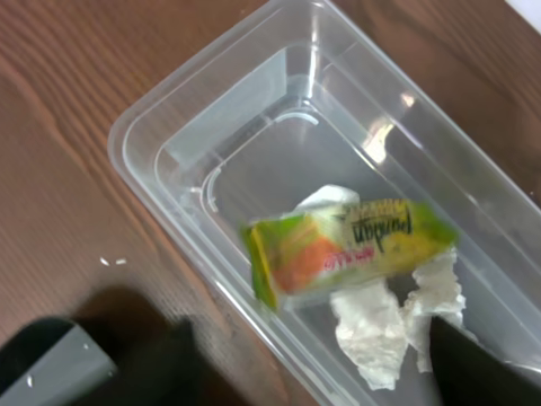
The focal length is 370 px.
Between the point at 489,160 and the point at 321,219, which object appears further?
the point at 489,160

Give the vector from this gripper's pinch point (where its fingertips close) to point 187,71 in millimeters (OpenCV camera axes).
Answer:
(-48, -97, 84)

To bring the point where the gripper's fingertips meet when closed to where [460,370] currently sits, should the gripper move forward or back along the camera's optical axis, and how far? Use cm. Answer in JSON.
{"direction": "back", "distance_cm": 2.2}

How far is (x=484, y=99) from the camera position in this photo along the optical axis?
0.28 meters

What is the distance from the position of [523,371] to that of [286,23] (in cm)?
27.6

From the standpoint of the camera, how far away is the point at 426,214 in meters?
0.23

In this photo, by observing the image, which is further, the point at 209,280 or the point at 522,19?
the point at 522,19

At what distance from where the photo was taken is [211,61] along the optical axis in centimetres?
18.1

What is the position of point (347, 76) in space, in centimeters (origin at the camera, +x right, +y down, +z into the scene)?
(4.4, -7.3, 20.6)

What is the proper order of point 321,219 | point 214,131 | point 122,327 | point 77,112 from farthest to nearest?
point 77,112
point 122,327
point 214,131
point 321,219

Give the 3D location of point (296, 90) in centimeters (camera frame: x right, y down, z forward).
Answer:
(2.1, -8.6, 28.0)

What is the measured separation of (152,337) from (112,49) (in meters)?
0.22

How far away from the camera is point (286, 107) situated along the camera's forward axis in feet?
0.93

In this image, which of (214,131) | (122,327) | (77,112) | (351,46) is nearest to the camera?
(351,46)

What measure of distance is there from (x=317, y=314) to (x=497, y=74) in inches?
9.59

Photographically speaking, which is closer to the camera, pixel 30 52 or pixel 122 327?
pixel 122 327

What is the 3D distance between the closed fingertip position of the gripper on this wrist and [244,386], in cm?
18.3

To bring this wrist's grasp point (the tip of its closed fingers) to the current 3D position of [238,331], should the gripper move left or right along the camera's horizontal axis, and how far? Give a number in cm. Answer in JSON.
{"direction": "left", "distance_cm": 3.1}

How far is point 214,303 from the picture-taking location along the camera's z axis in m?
0.26

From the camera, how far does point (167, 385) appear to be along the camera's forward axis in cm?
8.2

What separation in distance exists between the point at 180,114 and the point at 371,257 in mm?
132

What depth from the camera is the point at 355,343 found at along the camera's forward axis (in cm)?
23.2

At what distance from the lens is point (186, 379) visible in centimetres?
9.3

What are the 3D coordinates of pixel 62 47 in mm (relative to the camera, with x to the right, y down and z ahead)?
(-161, -121, 302)

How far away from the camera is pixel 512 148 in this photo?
0.27m

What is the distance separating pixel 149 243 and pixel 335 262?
0.14 m

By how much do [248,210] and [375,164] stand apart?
0.10 m
